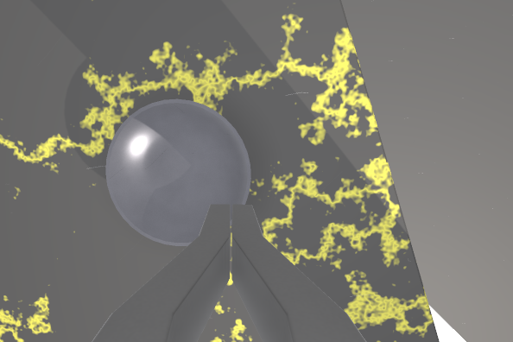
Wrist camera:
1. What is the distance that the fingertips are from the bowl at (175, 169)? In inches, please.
8 in
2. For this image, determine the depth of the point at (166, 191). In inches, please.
12 in
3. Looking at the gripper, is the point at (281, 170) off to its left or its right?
right
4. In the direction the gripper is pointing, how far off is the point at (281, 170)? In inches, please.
7 in
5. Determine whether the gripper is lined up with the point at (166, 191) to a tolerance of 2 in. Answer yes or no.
no
